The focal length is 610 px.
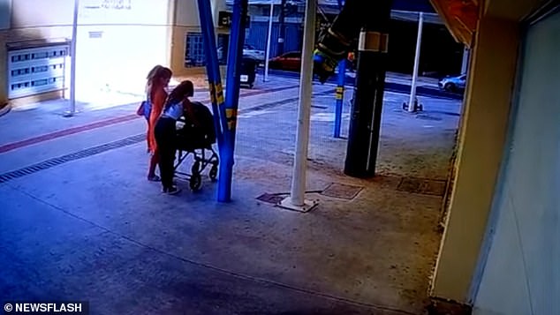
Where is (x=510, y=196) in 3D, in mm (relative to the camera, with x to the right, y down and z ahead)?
(1161, 195, 3062)

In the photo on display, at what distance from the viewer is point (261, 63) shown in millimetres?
22984

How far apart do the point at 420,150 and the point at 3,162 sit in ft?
20.1

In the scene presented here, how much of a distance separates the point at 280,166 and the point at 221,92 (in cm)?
218

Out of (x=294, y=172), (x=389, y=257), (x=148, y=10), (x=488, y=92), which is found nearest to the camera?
(x=488, y=92)

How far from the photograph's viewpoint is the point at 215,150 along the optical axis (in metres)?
8.54

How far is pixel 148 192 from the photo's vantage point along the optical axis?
6.45 metres

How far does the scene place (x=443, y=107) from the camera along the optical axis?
16.3 meters

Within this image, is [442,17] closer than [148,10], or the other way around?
[442,17]

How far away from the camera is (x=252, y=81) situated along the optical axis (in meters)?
17.1

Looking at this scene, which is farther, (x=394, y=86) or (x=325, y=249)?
(x=394, y=86)

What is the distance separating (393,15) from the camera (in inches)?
881

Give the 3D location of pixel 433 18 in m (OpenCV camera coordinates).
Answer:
(5.18, -4.69, 20.61)

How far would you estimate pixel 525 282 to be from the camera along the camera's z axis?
2051 millimetres

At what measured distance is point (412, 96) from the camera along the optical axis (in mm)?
14477

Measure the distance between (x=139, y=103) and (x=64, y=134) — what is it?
3696mm

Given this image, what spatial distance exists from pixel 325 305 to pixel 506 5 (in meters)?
2.22

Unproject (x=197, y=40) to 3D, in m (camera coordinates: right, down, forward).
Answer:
(-2.37, -3.37, 17.50)

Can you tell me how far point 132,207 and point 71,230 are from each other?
807 mm

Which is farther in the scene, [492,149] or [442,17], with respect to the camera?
[442,17]

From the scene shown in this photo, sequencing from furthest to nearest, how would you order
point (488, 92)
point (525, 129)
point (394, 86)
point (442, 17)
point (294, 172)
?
point (394, 86) → point (442, 17) → point (294, 172) → point (488, 92) → point (525, 129)

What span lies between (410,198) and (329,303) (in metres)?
3.01

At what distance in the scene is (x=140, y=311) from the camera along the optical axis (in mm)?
3885
